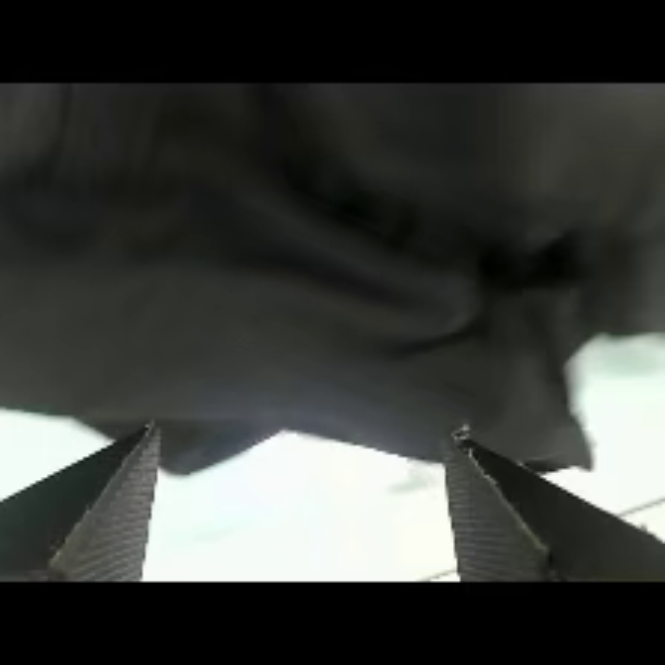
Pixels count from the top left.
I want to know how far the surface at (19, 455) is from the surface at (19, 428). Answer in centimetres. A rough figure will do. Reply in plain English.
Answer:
~1 centimetre
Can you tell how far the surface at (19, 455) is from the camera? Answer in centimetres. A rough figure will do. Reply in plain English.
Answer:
The camera is 24 centimetres from the surface at (19, 455).
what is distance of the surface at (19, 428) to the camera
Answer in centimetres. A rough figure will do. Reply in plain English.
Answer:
I'd say 24 centimetres.
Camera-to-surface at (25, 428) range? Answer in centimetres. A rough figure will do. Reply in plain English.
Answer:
About 24 centimetres.
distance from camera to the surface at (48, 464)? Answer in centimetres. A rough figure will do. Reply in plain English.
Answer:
I'd estimate 25 centimetres.
